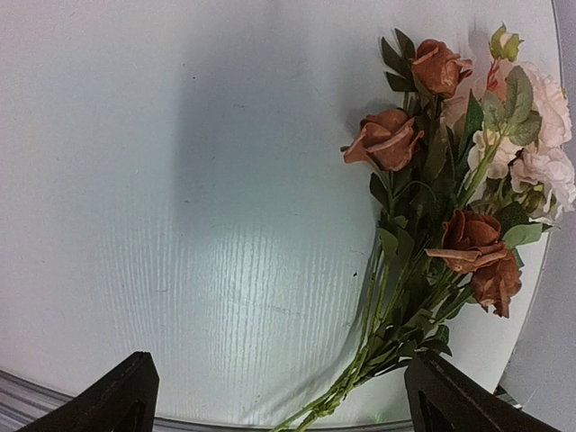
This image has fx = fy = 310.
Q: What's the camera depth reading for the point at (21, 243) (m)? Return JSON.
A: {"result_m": 0.21}
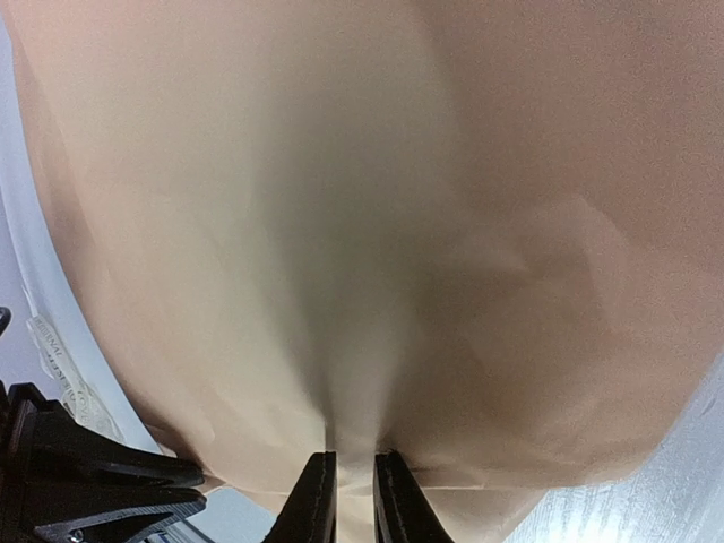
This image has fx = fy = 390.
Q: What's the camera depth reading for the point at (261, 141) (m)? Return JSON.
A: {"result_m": 0.09}
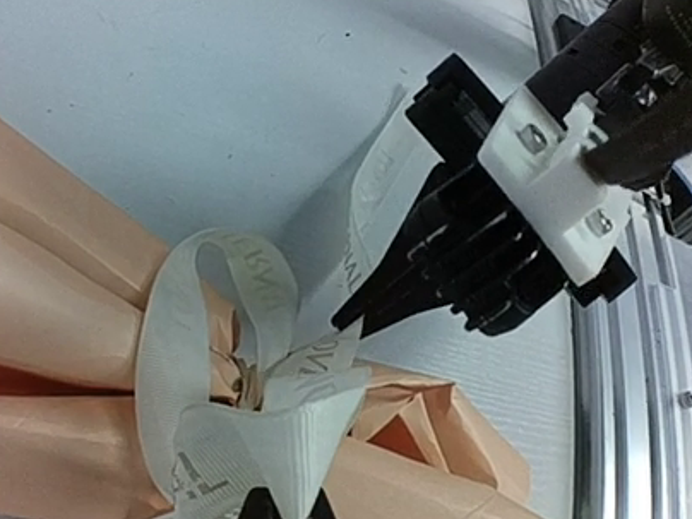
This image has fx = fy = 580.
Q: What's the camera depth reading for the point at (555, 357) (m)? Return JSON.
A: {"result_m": 0.32}
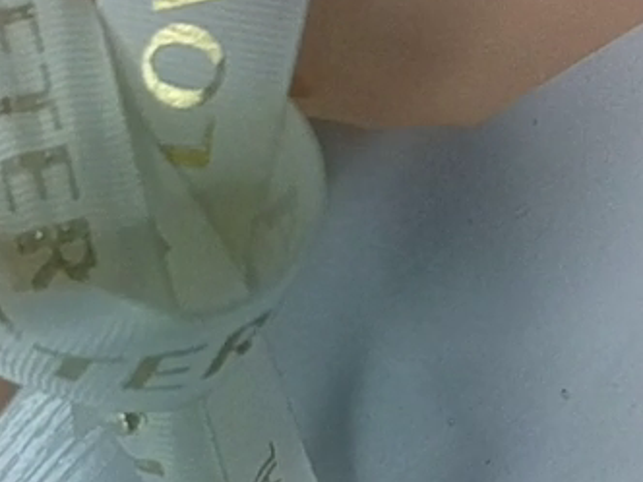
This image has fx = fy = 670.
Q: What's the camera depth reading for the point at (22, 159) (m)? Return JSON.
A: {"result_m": 0.07}
